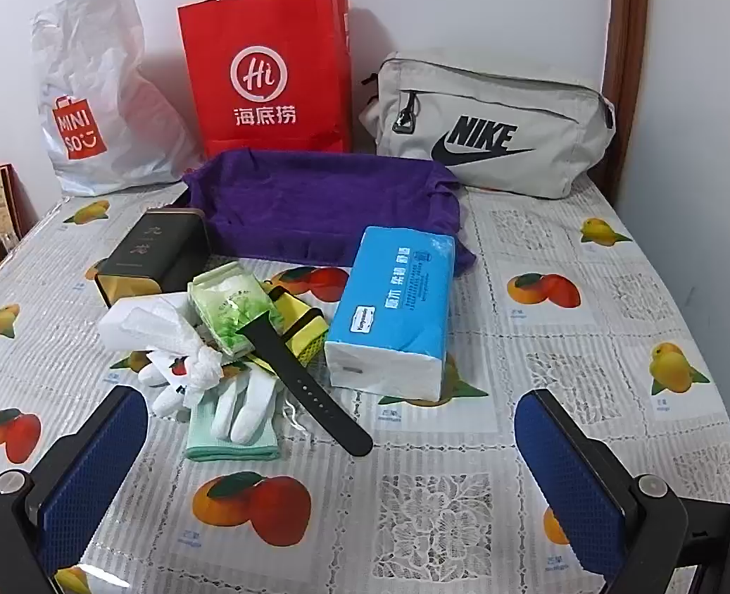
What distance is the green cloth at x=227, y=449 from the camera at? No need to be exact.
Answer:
0.29 meters
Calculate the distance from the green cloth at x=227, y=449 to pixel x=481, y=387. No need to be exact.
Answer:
0.21 meters
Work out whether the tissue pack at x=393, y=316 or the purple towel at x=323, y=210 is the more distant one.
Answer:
the purple towel
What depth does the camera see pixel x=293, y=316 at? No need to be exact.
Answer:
0.38 meters
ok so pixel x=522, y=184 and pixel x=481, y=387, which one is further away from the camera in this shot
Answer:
pixel x=522, y=184
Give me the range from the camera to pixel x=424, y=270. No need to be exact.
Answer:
0.37 meters
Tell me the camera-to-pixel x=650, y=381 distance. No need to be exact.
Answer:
0.34 meters
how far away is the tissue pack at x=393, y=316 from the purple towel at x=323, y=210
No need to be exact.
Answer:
0.26 meters
